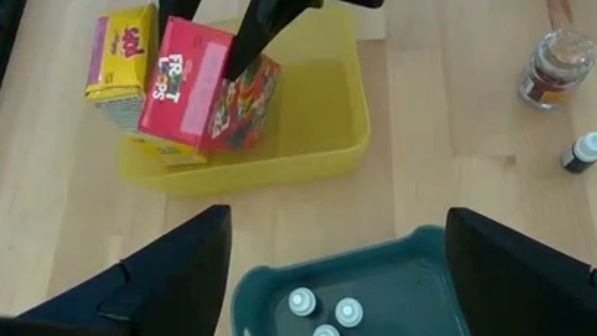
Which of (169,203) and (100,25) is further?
(169,203)

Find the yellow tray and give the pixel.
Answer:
(319, 147)

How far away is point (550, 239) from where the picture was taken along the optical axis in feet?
1.14

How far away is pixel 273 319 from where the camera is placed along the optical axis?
0.34m

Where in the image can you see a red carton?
[204,88]

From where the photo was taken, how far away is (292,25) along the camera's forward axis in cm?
43.6

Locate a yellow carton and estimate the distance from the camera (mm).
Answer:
(121,52), 300 mm

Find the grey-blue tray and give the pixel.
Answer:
(436,263)

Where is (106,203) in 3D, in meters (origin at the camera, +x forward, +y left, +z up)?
(0.407, 0.165, -0.030)

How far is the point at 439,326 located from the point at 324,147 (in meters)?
0.16

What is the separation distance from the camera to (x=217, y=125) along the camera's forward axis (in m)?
0.29

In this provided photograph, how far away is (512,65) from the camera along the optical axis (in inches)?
15.59

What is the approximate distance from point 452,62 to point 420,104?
5.0 centimetres

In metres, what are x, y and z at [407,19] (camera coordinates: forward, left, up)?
(0.425, -0.098, 0.135)

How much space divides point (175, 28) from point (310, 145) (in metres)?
0.16

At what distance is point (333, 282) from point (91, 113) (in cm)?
27.3

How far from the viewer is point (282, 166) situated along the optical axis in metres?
0.34

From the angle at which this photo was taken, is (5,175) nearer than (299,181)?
No

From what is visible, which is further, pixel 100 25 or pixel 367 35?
pixel 367 35

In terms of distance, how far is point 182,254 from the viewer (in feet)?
0.26

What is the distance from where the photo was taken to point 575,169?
14.00 inches
